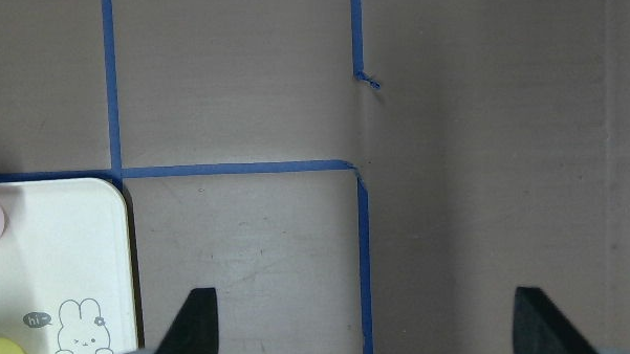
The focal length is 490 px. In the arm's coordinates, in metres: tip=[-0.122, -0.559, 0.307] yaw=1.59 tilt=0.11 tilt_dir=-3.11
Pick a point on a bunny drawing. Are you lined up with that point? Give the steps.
Bunny drawing: at (84, 340)
Where the gripper would land: (348, 181)
Gap right in the image ≈ -0.267 m
Gap up in the image ≈ -0.157 m
Image right, in the arm's axes = (cos(yaw), sin(yaw)) = (cos(1.59), sin(1.59)) = (-0.019, 1.000)
Image up, in the arm's axes = (-sin(yaw), cos(yaw)) = (-1.000, -0.019)
Move = gap right · image right + gap up · image up = -0.267 · (-0.019, 1.000) + (-0.157) · (-1.000, -0.019) = (0.162, -0.264) m
Target = tip + move = (-0.122, -0.559) + (0.162, -0.264) = (0.040, -0.823) m
Length of the move = √(0.162² + (-0.264)²) = 0.310 m
Lined up (within 0.02 m)? 0.310 ≥ 0.02, so no
